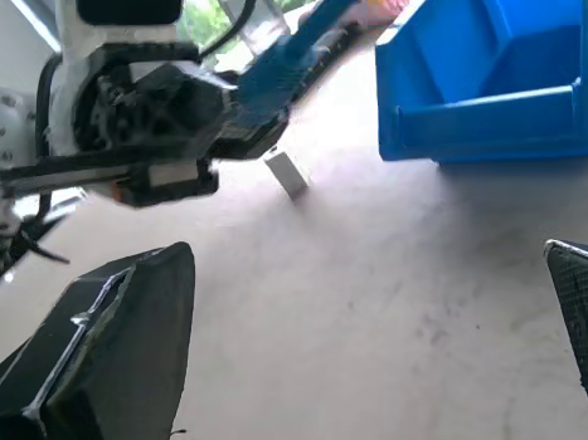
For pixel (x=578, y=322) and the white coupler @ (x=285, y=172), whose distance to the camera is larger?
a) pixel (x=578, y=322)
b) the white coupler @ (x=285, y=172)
b
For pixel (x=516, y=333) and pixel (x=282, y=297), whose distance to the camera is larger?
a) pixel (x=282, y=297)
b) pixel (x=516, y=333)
a
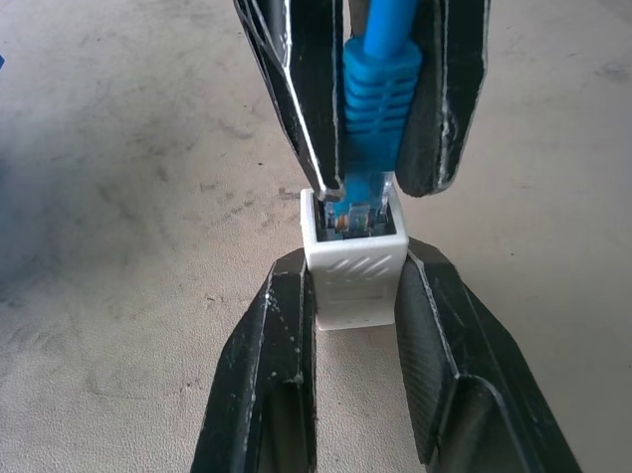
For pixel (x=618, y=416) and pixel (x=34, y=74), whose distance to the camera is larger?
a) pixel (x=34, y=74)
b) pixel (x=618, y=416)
a
